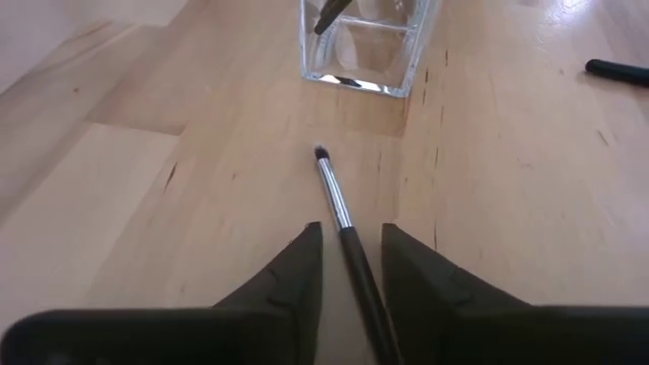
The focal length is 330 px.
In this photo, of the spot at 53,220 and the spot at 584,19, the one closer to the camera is the spot at 53,220.
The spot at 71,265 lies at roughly 3.8 in from the camera.
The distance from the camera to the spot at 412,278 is 3.1 in.
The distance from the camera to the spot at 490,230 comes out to 4.3 in.
